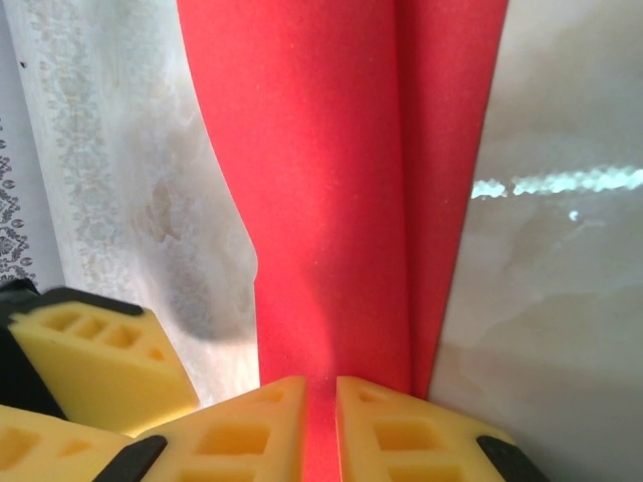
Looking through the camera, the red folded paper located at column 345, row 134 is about 3.1 inches away.
